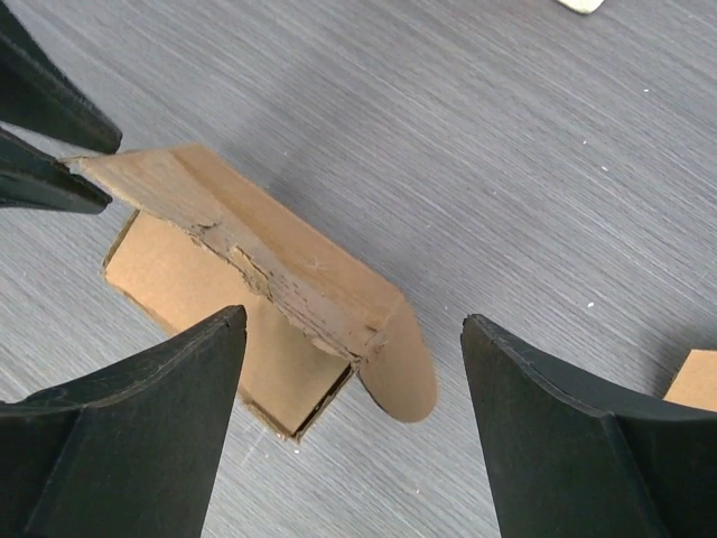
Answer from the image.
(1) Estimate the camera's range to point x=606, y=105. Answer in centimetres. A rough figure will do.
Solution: 29 cm.
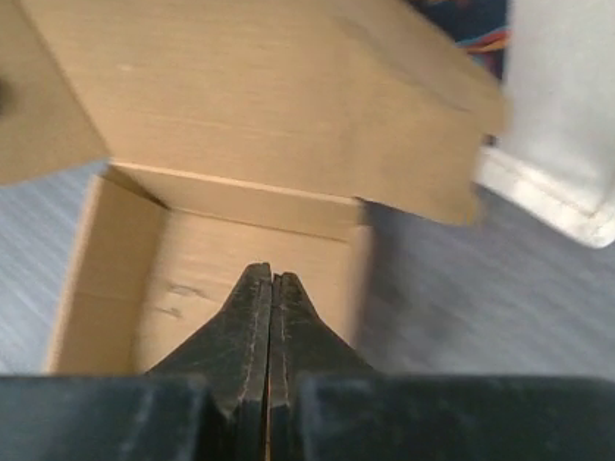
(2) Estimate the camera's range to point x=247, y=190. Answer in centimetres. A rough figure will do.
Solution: 22 cm.
